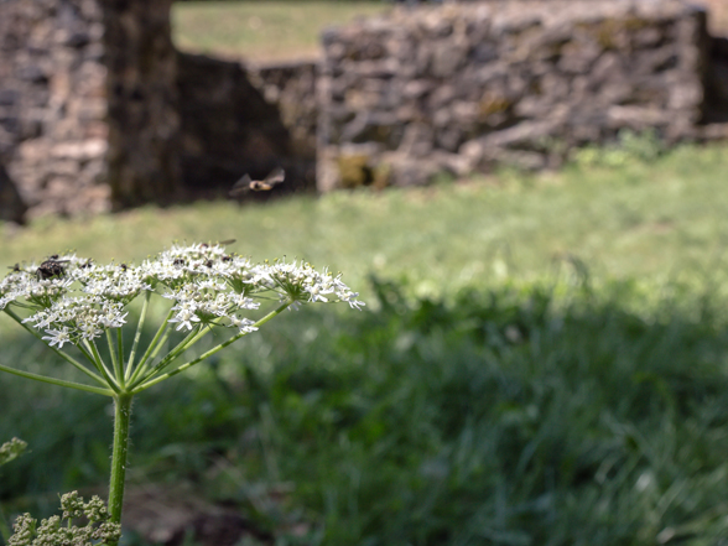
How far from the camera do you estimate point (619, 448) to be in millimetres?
2595

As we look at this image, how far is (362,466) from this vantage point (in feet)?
8.12

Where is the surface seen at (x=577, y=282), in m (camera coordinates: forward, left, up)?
(4.20, -1.07, -0.05)

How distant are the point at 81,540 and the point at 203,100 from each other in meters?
9.31

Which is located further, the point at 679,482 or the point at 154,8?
the point at 154,8

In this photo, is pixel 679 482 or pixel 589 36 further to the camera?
pixel 589 36

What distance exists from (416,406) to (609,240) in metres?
3.19

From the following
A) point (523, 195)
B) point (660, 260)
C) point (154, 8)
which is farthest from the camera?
point (154, 8)

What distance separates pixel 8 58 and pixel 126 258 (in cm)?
333

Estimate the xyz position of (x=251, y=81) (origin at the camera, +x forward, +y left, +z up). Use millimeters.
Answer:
(9591, 1288, 2206)

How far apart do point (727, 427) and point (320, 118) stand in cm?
661

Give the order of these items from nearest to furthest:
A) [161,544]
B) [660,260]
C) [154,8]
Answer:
[161,544] < [660,260] < [154,8]

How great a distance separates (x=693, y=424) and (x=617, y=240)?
2.90m

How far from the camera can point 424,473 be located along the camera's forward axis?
8.00 feet

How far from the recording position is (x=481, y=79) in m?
8.08

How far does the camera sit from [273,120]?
970 centimetres

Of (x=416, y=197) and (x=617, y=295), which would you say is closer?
(x=617, y=295)

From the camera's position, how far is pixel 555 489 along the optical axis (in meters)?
2.45

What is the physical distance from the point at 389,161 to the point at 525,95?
1.45 meters

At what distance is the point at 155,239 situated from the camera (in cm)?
690

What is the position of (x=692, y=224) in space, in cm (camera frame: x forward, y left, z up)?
(566, -223, 33)

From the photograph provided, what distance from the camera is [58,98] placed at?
799 cm

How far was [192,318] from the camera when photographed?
582 millimetres
